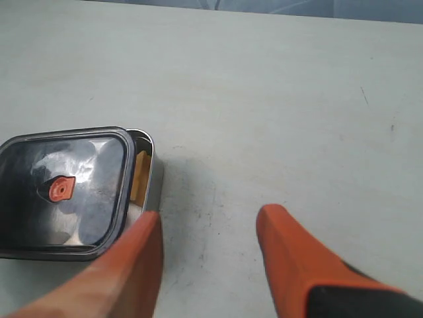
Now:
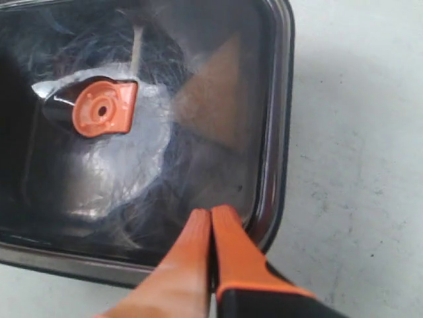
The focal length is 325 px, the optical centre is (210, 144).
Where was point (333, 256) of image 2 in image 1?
[202, 236]
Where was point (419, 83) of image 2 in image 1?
[237, 159]
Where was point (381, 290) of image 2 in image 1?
[221, 247]
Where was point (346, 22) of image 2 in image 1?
[209, 135]
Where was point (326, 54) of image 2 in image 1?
[201, 149]
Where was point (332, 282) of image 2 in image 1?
[202, 248]
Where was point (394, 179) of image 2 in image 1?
[227, 200]
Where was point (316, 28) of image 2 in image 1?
[197, 138]
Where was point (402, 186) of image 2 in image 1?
[230, 202]
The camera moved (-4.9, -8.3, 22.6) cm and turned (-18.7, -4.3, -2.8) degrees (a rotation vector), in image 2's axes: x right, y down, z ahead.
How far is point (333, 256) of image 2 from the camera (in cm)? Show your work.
In image 1: (202, 236)
Lens distortion: small
Corrected for the turn = (202, 236) rotated by (18.7, 4.3, 2.8) degrees = (225, 128)
Shift in y = 128 - 256 = -128 px
Pixels from centre = 128 - 144 = -16 px
Depth = (focal length * move down - pixels from centre * move ahead) / shift = (325 * (-8.3) - (-16) * 22.6) / (-128) = (-2697.5 - (-361.6)) / (-128) = -2335.9 / (-128) = 18.2 cm
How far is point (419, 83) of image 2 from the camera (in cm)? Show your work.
In image 1: (237, 159)
Lens distortion: small
Corrected for the turn = (237, 159) rotated by (18.7, 4.3, 2.8) degrees = (265, 52)
Shift in x = 265 - 419 = -154 px
Pixels from centre = 265 - 210 = 55 px
Depth = (focal length * move right - pixels from centre * move ahead) / shift = (325 * (-4.9) - 55 * 22.6) / (-154) = (-1592.5 - 1243) / (-154) = -2835.5 / (-154) = 18.4 cm
